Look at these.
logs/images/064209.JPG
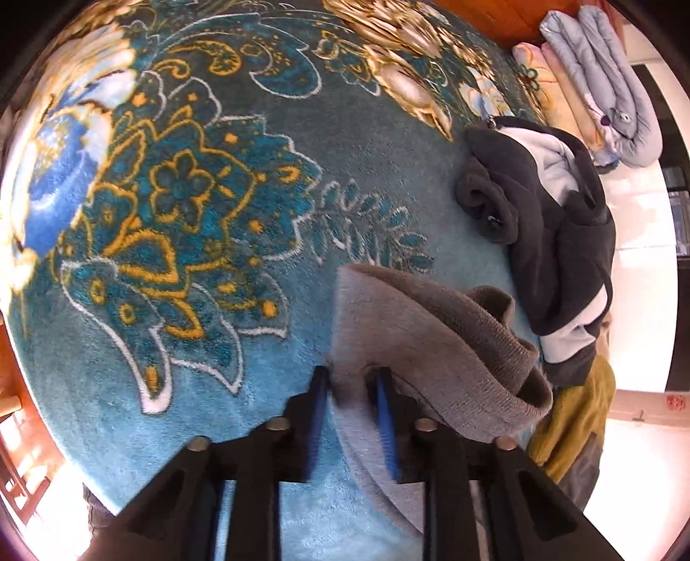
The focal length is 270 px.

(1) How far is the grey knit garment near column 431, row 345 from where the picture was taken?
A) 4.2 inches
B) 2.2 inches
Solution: A
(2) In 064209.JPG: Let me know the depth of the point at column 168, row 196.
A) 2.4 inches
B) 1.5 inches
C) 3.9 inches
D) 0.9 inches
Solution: C
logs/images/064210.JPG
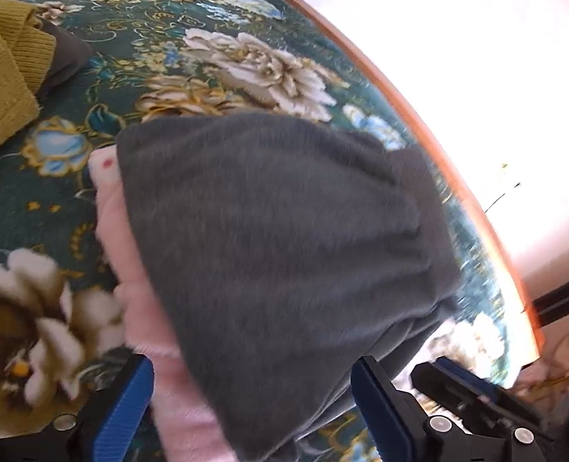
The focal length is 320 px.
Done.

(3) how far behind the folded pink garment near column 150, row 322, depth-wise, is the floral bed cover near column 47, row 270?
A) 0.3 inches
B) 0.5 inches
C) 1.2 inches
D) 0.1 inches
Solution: C
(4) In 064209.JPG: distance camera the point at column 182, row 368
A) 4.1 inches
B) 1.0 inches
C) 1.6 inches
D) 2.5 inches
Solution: A
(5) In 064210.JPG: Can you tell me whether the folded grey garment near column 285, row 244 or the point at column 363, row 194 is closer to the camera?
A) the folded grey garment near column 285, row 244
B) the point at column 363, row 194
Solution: A
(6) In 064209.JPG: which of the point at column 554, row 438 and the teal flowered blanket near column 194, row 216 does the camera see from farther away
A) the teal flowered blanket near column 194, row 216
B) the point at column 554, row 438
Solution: B
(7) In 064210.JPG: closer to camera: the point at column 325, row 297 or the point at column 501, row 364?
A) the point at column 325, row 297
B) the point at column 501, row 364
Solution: A
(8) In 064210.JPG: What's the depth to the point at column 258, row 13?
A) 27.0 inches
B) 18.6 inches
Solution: A
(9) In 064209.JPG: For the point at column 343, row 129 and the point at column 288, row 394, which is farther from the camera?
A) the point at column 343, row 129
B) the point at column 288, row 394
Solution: A
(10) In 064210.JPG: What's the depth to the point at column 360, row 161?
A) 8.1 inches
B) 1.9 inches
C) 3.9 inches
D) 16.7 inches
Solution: A
